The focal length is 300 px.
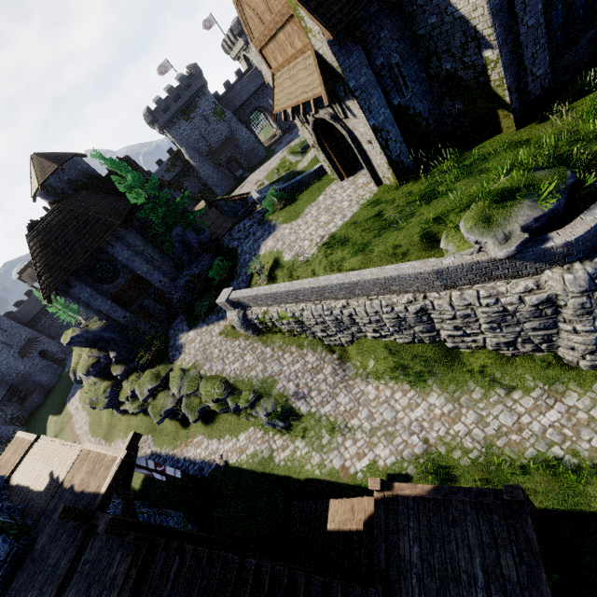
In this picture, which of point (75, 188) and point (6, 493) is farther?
point (75, 188)

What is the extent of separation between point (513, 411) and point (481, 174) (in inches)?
312

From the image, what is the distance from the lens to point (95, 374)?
73.8 ft

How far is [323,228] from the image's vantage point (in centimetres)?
1491

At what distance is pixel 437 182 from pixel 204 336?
16.3 metres

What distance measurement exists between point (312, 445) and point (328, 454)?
990 millimetres

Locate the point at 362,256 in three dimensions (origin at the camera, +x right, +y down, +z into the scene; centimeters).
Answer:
(253, -164, 1183)

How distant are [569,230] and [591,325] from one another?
9.06 feet

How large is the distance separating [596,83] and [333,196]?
33.8 feet

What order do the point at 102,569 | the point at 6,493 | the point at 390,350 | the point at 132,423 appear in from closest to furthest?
the point at 102,569
the point at 390,350
the point at 6,493
the point at 132,423

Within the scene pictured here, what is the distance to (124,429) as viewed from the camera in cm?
2342

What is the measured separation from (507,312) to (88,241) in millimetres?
23025

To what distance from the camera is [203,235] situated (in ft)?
73.3

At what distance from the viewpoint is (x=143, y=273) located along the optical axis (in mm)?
21562

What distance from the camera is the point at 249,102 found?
55219 millimetres

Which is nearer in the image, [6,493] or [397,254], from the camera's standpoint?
[397,254]

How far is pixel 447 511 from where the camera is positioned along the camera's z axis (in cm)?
657

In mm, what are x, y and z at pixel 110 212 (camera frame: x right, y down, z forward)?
(-13647, -6265, 21672)

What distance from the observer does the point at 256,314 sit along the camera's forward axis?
1638 centimetres

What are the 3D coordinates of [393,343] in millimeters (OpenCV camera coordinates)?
(3913, 1870, 12336)

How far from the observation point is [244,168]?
56719 millimetres

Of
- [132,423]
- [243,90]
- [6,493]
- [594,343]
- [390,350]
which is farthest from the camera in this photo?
[243,90]
